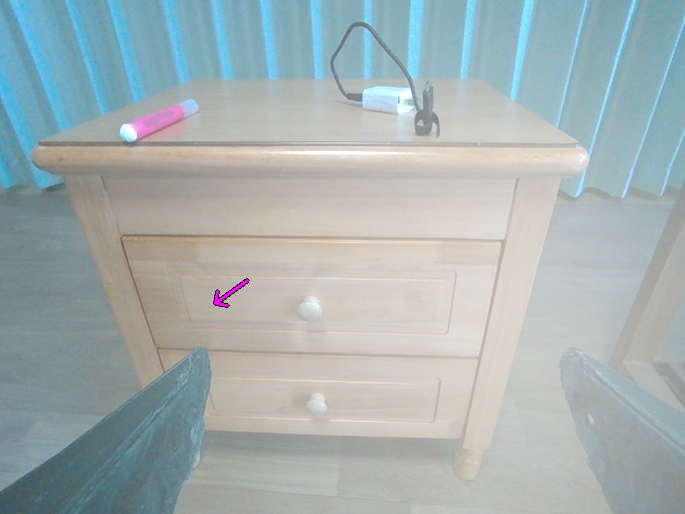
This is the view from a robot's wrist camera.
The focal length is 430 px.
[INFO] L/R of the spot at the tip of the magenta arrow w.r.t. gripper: left
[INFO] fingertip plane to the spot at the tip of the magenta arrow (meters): 0.311
